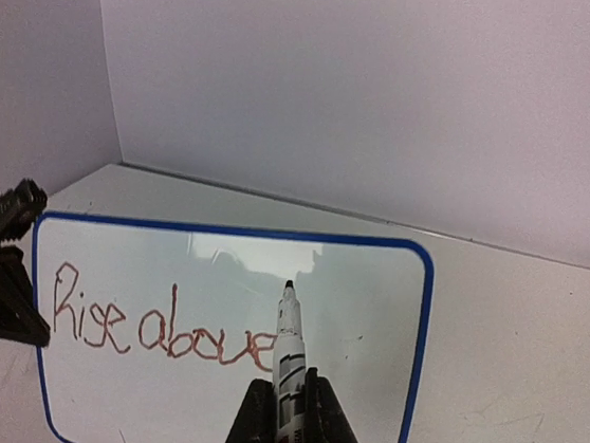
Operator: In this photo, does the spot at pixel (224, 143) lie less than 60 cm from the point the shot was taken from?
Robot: no
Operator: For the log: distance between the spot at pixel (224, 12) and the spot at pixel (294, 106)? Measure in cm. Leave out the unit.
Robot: 22.2
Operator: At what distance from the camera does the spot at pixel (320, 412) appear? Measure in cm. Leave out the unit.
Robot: 7.5
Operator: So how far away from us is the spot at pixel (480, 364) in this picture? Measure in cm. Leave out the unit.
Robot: 35.3
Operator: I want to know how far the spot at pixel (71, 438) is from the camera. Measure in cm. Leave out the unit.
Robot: 24.3
